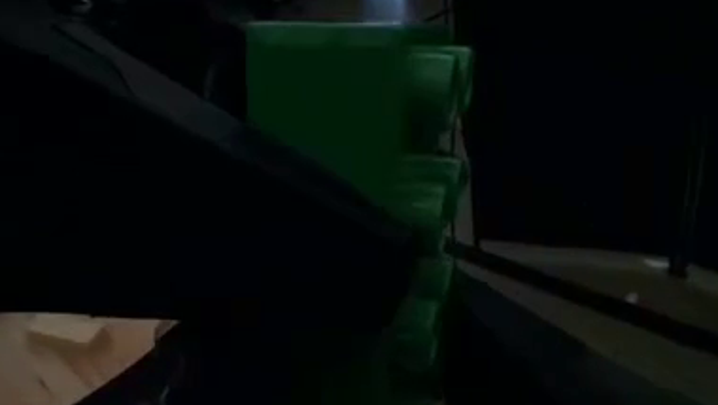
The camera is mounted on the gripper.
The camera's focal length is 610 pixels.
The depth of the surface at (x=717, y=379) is 145.0 centimeters.
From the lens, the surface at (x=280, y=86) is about 8.3 centimeters away.
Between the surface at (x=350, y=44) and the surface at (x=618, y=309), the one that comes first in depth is the surface at (x=350, y=44).
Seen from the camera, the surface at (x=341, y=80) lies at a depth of 8.3 centimeters.
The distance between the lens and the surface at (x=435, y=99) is 8.5 centimeters.
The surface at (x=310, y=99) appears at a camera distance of 8.3 centimeters.
